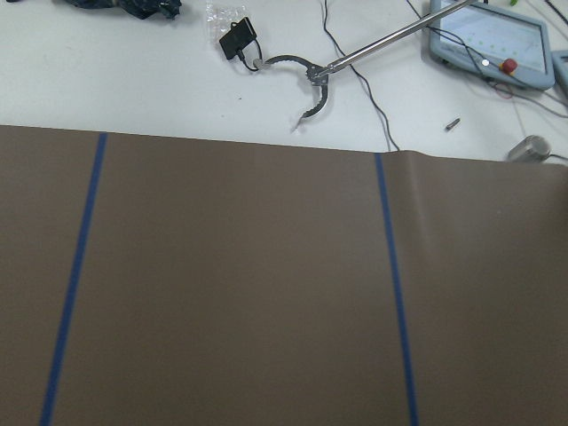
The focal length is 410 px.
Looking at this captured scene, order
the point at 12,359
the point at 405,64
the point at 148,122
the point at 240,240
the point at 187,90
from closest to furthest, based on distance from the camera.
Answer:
the point at 12,359 → the point at 240,240 → the point at 148,122 → the point at 187,90 → the point at 405,64

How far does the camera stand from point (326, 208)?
58.0 centimetres

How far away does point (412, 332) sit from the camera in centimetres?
53.0

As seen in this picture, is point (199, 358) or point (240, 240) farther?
point (240, 240)

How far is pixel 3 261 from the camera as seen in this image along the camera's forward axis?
0.464 meters

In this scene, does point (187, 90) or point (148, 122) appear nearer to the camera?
point (148, 122)

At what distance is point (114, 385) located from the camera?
1.427 ft

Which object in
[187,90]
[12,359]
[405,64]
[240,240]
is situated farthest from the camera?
[405,64]

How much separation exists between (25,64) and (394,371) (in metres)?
0.750

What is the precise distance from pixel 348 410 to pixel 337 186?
29.4 centimetres

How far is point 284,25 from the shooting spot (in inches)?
34.05

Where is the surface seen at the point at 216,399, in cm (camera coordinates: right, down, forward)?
(-7.3, 20.1, 44.9)

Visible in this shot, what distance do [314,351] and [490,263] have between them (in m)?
0.298

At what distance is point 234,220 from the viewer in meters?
0.543

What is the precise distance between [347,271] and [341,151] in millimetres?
190

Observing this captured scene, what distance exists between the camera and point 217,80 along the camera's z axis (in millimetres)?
767

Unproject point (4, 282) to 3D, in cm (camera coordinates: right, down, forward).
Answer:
(-31.0, 7.4, 45.5)

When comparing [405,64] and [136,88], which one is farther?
[405,64]

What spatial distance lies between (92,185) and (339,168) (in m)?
0.339

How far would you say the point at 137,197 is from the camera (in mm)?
529

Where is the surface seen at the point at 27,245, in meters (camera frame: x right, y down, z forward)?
(-0.297, 0.035, 0.477)

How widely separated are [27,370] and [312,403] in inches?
12.04

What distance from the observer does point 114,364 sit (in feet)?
1.455
